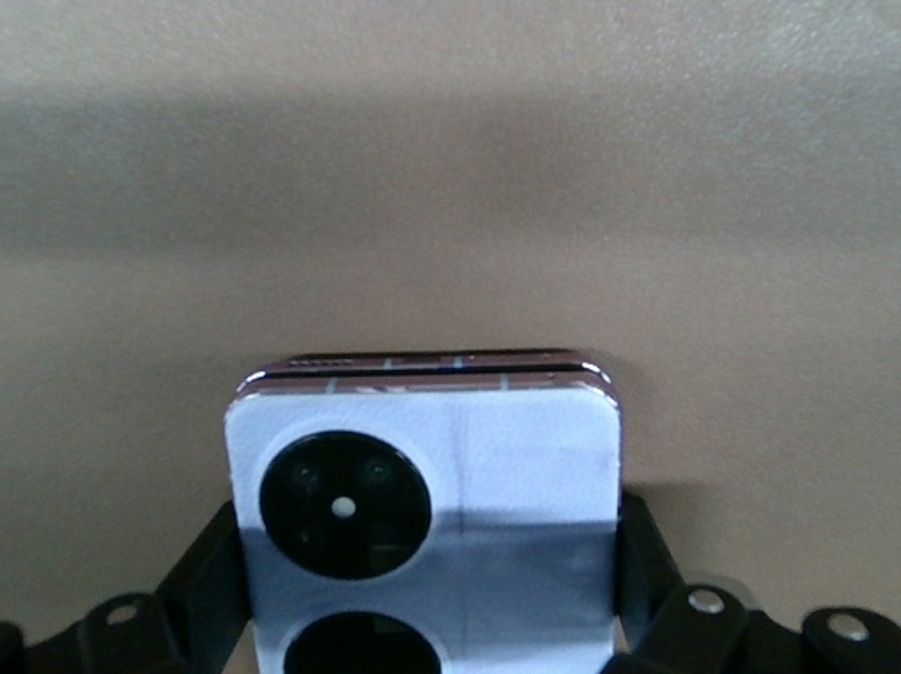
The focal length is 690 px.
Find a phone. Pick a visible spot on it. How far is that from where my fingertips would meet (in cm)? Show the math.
Where the fingertips would meet: at (435, 517), depth ≈ 16.4 cm
Phone: at (423, 522), depth ≈ 12.5 cm
Forward = object depth - fingertip depth = 12.5 - 16.4 = -3.9 cm
Right of the fingertips ≈ 0.0 cm
Down from the fingertips ≈ -1.3 cm
Total distance = √(forward² + right² + down²) = √((-3.9)² + 0.0² + (-1.3)²) = 4.1 cm
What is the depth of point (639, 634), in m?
0.120
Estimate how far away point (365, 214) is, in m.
0.130
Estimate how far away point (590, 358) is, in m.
0.136
